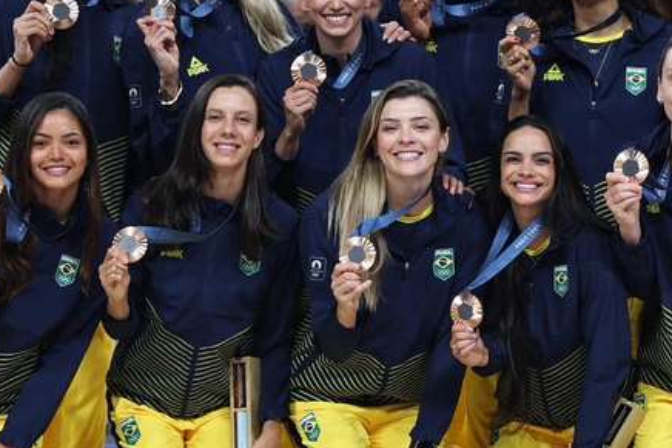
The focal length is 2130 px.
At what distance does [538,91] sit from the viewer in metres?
6.39

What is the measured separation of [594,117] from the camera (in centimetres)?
628

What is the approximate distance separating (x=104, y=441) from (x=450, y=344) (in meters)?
1.22

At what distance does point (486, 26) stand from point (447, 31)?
12 centimetres

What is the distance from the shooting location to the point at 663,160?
19.9ft

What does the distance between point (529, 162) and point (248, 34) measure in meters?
1.06

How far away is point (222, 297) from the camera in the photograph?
611 cm

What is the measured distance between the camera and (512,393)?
242 inches

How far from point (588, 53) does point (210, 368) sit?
145 cm

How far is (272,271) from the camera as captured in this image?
6169mm

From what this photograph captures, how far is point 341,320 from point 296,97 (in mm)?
667

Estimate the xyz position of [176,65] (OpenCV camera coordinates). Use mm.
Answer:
(-470, -467, 6321)

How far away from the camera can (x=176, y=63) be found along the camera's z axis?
6.31m

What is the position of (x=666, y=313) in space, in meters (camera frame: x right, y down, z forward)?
(0.94, 0.25, 6.01)

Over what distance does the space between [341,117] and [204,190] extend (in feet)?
1.69

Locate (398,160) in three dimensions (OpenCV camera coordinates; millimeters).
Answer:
(176, -178, 5997)

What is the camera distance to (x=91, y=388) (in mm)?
6497

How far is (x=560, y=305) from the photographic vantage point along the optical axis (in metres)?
6.07
